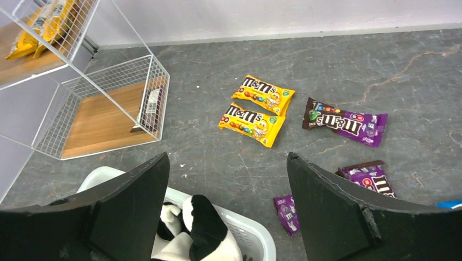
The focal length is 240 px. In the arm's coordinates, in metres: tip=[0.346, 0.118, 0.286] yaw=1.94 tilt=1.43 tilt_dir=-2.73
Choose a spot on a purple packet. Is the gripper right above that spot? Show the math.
Purple packet: at (360, 126)
Going straight down, the gripper lands at: (281, 224)
Error right in the image: about 0.147 m
Error up in the image: about 0.141 m
Image right, in the arm's axes = (cos(yaw), sin(yaw)) = (cos(1.94), sin(1.94)) = (-0.361, 0.933)
Image up, in the arm's axes = (-sin(yaw), cos(yaw)) = (-0.933, -0.361)
Move = error right * image right + error up * image up = 0.147 * (-0.361, 0.933) + 0.141 * (-0.933, -0.361) = (-0.185, 0.086) m
Target = tip + move = (0.346, 0.118) + (-0.185, 0.086) = (0.161, 0.204) m
Distance to move = sqrt((-0.185)^2 + 0.086^2) = 0.204 m
Lined up (within 0.02 m)? 0.204 >= 0.02, so no
